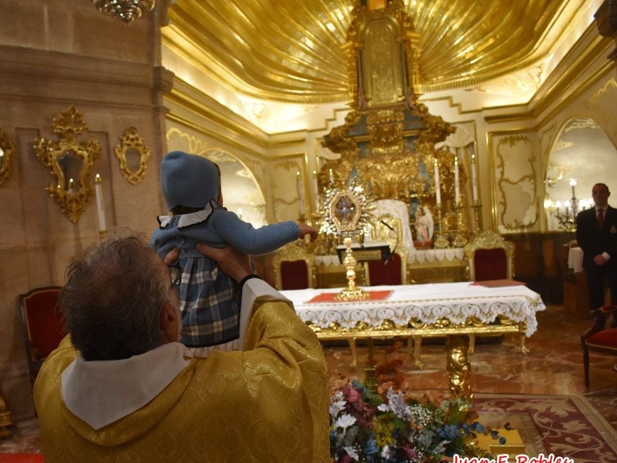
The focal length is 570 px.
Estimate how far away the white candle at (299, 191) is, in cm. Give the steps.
Endpoints: (298, 170), (302, 217)
Real size ≈ 40.7 cm
Apparent size = √((302 − 298)² + (217 − 170)²) = 47 px
Distance = focal length × real size / apparent size = 570 × 40.7 / 47 = 493.6 cm
